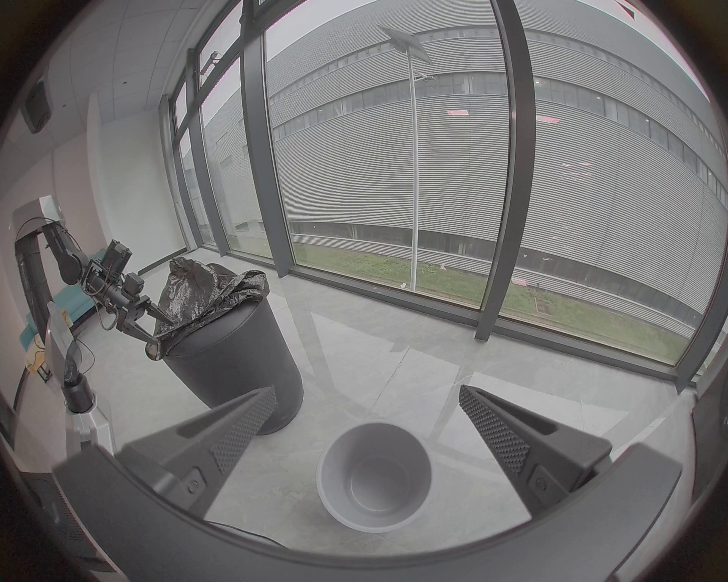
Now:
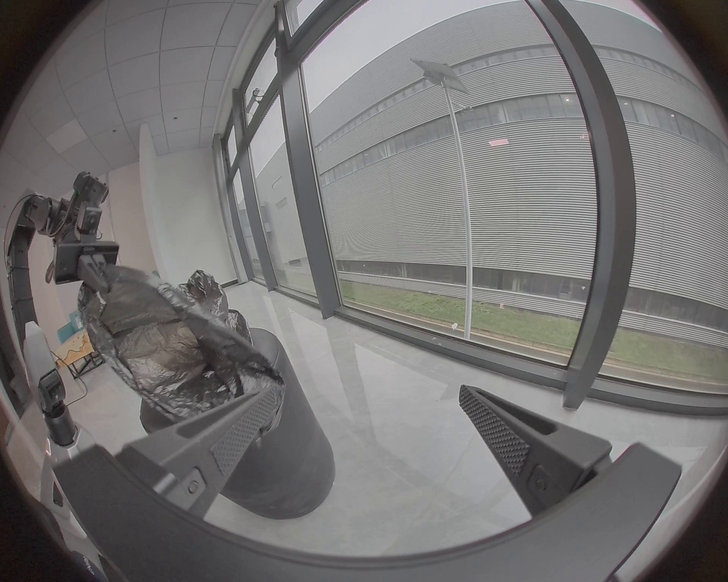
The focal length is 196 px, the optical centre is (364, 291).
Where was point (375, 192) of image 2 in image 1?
[326, 164]
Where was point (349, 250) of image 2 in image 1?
[300, 211]
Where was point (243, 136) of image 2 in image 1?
[195, 97]
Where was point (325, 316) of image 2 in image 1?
[281, 275]
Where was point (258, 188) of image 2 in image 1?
[207, 149]
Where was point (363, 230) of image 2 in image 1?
[314, 196]
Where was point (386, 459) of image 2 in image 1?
[340, 377]
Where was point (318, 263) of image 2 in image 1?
[273, 227]
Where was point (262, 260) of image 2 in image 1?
[213, 226]
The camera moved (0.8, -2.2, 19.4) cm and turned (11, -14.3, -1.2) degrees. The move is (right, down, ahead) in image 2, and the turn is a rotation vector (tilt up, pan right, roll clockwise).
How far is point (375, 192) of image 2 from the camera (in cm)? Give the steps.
Same point in image 1: (326, 164)
Lens distortion: too large to triangulate
Depth by eye ≈ 91.2 cm
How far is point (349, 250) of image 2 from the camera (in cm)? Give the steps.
Same point in image 1: (300, 211)
Lens distortion: small
Without the rotation = (300, 211) rotated by (-11, 14.3, 1.2) degrees = (354, 254)
Shift in x = 354 - 349 = 5 px, too small to triangulate
Depth by eye ≈ 119.9 cm
